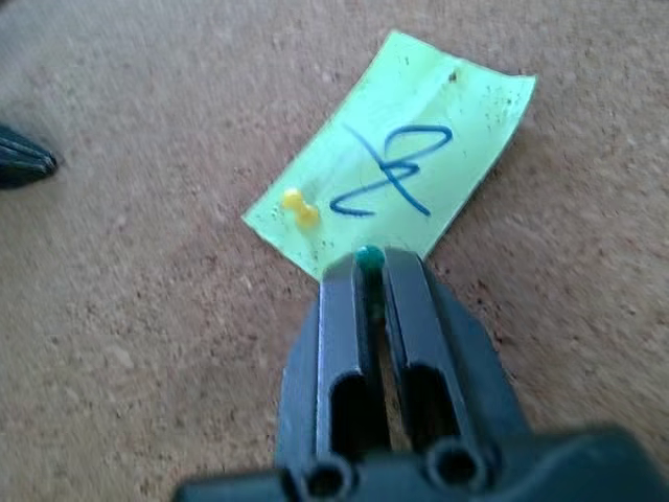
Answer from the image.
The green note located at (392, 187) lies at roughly 12.1 cm from the camera.
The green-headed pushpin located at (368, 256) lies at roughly 10.6 cm from the camera.
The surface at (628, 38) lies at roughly 12.7 cm from the camera.
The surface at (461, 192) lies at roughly 11.5 cm from the camera.
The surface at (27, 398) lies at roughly 11.9 cm from the camera.
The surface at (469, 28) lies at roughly 14.2 cm from the camera.
